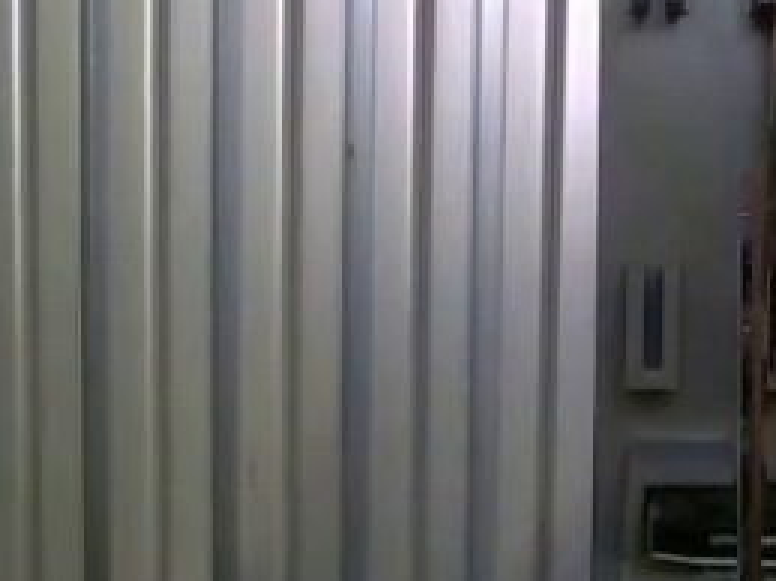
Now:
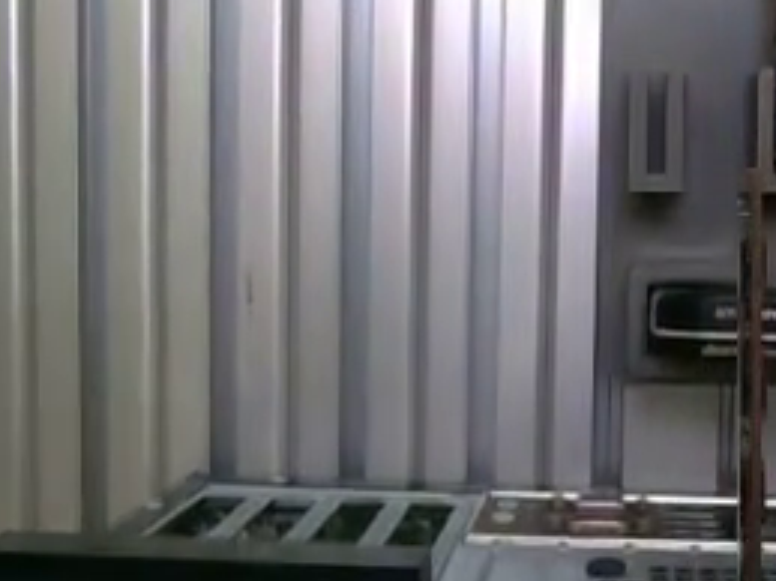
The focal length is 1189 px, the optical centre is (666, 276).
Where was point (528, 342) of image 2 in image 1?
[526, 519]
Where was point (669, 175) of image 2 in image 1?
[665, 371]
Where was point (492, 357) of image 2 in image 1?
[490, 534]
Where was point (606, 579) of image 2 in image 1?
out of view
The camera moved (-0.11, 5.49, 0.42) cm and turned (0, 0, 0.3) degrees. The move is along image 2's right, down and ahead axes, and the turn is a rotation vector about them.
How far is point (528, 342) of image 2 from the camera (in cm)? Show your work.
In image 1: (526, 519)
Lens distortion: small
Without the rotation = (526, 519) rotated by (0, 0, -0.3) degrees = (527, 520)
Parallax in y = 520 - 342 = 178 px
Pixels from centre = 520 - 276 = 244 px
Depth = (focal length · move down - pixels from centre · move ahead) / parallax = (1189 · 5.49 - 244 · 0.42) / 178 = (6527.61 - 102.48) / 178 = 6425.13 / 178 = 36.1 cm
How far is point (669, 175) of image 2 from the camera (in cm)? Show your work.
In image 1: (665, 371)
Lens distortion: small
Without the rotation = (665, 371) rotated by (0, 0, -0.3) degrees = (665, 371)
Parallax in y = 371 - 175 = 196 px
Pixels from centre = 371 - 276 = 95 px
Depth = (focal length · move down - pixels from centre · move ahead) / parallax = (1189 · 5.49 - 95 · 0.42) / 196 = (6527.61 - 39.9) / 196 = 6487.71 / 196 = 33.1 cm
